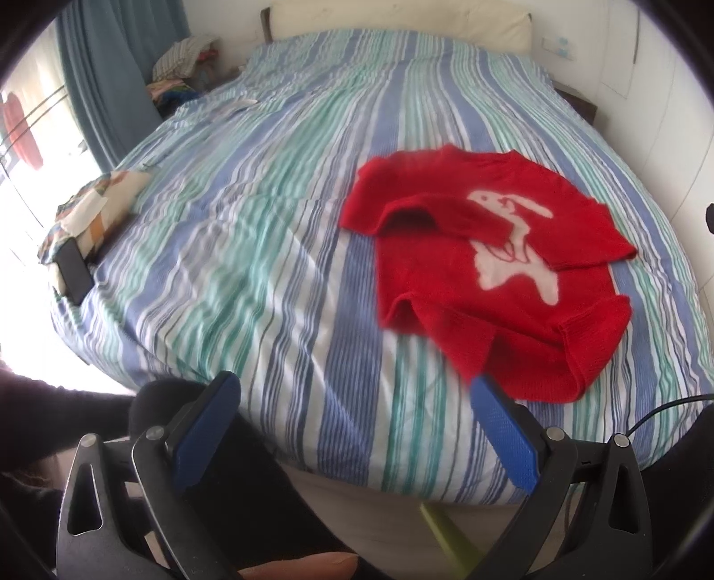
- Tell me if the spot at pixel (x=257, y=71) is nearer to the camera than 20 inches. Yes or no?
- No
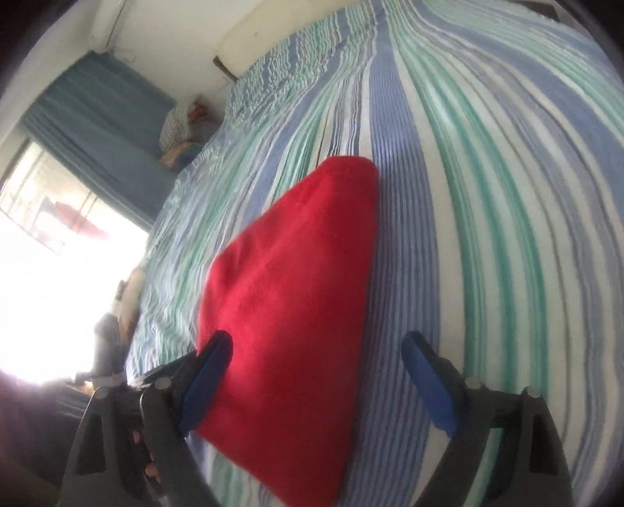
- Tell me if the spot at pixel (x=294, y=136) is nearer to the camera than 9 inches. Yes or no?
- No
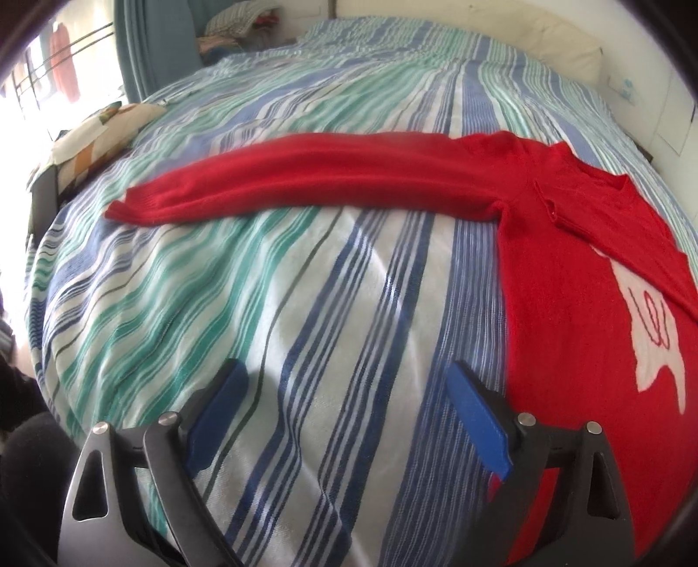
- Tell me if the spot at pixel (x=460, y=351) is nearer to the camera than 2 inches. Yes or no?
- No
